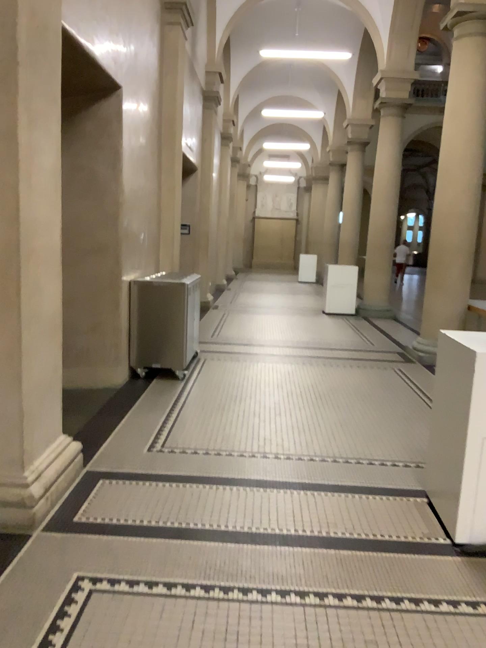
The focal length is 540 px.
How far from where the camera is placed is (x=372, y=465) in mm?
3609

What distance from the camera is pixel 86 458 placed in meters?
3.56

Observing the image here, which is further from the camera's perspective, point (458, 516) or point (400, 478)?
point (400, 478)

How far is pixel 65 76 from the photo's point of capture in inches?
162

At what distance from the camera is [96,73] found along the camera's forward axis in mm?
4266

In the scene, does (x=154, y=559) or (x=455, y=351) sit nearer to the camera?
(x=154, y=559)

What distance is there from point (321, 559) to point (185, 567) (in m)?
0.63

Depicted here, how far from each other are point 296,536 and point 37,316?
1.70 meters

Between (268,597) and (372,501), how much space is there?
42.2 inches

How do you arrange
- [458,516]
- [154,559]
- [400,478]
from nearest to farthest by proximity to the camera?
[154,559]
[458,516]
[400,478]

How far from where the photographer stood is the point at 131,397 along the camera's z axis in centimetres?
492

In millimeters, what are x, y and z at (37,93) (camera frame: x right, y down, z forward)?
(-1008, -1118, 2658)

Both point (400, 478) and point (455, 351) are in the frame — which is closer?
point (455, 351)

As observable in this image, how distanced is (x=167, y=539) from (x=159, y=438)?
1.36 meters

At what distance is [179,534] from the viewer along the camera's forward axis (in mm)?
2699

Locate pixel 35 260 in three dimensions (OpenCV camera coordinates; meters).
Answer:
(-1.02, -0.30, 2.66)

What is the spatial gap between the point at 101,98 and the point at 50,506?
350 centimetres

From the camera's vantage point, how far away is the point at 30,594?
2.20 m

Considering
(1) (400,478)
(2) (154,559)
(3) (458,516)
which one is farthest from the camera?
(1) (400,478)

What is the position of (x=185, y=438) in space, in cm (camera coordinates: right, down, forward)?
(-44, 85, 399)

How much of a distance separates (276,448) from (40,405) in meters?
1.69

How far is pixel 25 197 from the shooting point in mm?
2570

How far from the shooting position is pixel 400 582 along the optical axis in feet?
7.84
